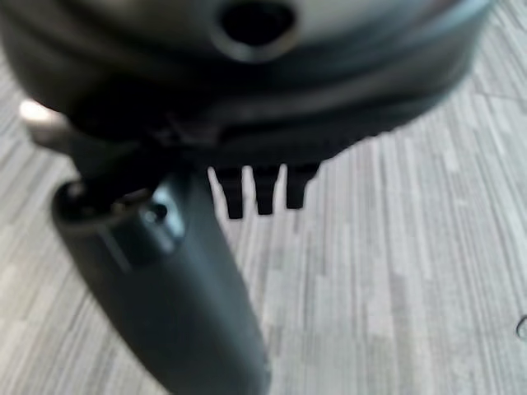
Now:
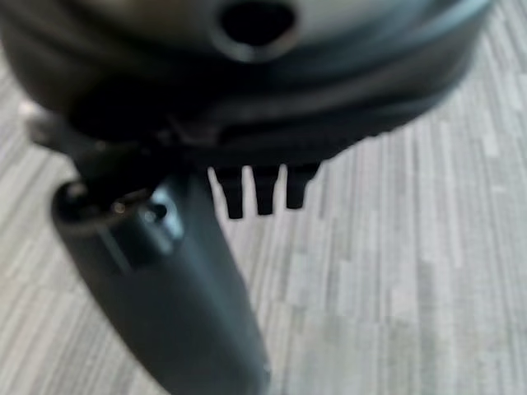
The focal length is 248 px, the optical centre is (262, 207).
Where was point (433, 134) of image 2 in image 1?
[399, 150]
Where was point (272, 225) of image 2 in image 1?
[247, 241]
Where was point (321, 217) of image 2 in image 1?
[296, 232]
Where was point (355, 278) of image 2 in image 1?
[331, 294]
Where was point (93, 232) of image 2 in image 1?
on the gripper
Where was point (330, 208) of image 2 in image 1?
[305, 223]
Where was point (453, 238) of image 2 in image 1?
[422, 250]
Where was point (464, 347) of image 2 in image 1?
[439, 360]
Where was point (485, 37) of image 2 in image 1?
hidden
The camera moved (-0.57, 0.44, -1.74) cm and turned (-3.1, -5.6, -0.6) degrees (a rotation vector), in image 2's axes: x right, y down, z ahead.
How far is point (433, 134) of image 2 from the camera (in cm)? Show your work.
Match in image 1: (399, 150)
Lens distortion: small
Corrected for the turn = (399, 150) rotated by (3.1, 5.6, 0.6) degrees = (436, 133)
Disparity in x = 436 - 433 = 3 px, too small to triangulate
Estimated depth ≈ 72.0 cm
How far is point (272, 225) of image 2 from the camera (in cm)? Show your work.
Match in image 1: (247, 241)
Lens distortion: small
Corrected for the turn = (247, 241) rotated by (3.1, 5.6, 0.6) degrees = (271, 227)
Disparity in y = 227 - 225 = 2 px, too small to triangulate
Estimated depth ≈ 63.6 cm
